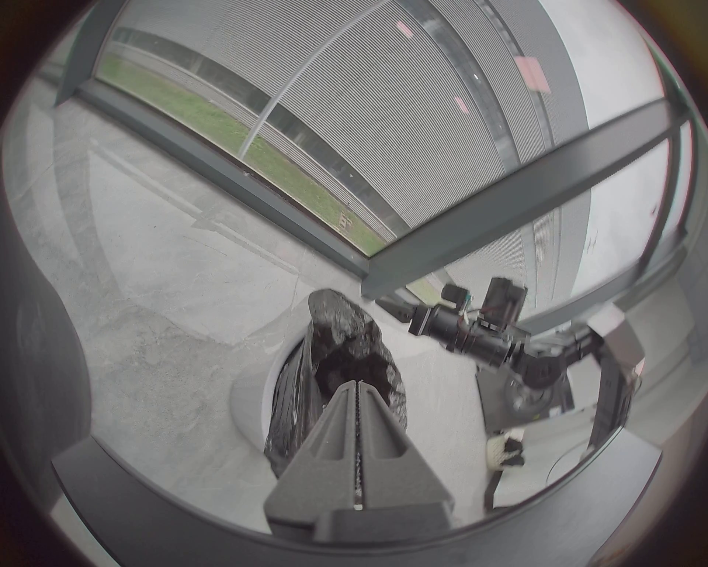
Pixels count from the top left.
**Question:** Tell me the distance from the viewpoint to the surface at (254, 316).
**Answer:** The depth is 39.6cm.

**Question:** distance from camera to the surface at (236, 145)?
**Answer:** I'd say 42.4cm.

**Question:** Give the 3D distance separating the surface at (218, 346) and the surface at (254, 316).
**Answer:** 10.3cm or so.

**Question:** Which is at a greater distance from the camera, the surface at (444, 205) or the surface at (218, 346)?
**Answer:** That would be the surface at (444, 205).

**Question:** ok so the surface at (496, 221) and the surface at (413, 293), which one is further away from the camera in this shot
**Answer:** The surface at (413, 293) is deeper.

